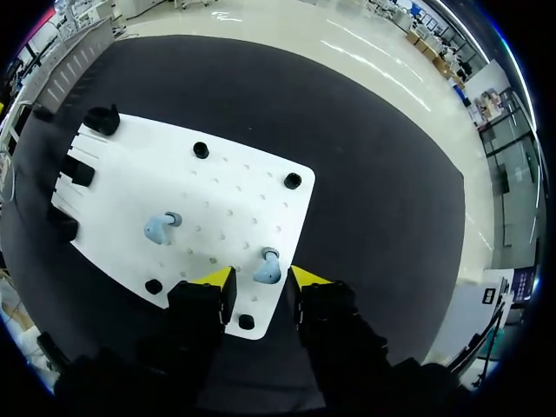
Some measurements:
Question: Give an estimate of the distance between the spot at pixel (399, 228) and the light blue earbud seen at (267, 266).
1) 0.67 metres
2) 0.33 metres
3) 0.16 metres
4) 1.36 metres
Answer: 3) 0.16 metres

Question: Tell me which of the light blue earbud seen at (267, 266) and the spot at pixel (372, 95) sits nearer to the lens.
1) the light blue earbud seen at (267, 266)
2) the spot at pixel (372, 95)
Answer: 1) the light blue earbud seen at (267, 266)

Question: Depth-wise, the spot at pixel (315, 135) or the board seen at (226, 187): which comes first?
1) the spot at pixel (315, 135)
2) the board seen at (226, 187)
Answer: 2) the board seen at (226, 187)

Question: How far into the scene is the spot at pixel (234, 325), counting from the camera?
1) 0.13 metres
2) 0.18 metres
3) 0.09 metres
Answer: 1) 0.13 metres

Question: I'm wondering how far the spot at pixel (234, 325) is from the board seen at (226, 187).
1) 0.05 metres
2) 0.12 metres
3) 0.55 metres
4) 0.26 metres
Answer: 2) 0.12 metres

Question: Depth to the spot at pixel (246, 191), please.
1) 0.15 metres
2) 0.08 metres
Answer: 1) 0.15 metres

